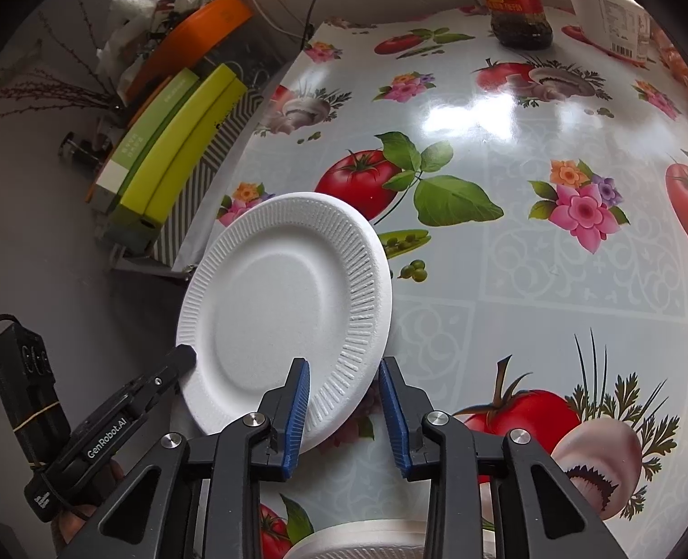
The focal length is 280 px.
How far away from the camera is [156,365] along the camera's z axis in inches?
6.15

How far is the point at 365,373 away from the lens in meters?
0.115

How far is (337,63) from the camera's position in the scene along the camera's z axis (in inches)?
10.81

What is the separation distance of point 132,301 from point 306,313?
92.6cm

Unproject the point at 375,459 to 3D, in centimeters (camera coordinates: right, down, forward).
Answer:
(1.5, 8.5, 11.1)

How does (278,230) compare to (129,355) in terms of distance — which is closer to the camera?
(278,230)

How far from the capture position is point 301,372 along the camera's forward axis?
108mm

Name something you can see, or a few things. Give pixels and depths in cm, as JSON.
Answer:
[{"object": "plate", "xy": [287, 313], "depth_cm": 15.6}]

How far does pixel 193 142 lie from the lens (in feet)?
1.013

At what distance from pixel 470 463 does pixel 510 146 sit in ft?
0.531

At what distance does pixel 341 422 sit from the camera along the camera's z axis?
116 millimetres

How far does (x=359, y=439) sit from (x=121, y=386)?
101.3 cm

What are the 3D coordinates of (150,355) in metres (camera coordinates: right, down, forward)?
(-0.699, 0.265, 0.800)

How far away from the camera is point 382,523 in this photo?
0.091 meters

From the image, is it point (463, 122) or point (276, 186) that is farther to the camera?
point (276, 186)

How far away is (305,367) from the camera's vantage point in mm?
114

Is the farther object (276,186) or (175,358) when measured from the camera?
(276,186)

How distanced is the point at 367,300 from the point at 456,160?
0.102m
